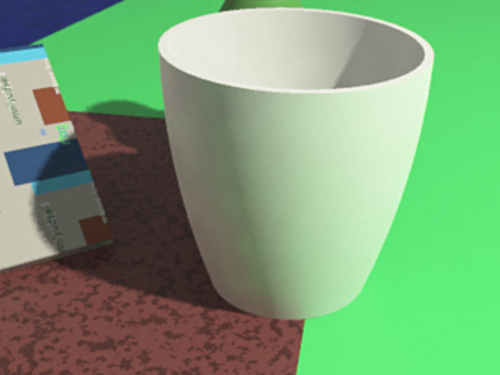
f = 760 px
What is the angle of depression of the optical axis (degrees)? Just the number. 28
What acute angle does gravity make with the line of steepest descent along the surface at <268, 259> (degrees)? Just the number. 13
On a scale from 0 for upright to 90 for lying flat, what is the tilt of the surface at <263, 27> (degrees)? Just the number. 2
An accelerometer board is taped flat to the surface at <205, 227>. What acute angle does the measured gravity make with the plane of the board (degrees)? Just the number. 13
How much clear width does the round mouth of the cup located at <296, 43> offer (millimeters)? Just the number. 86
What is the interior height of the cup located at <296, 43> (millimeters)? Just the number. 86
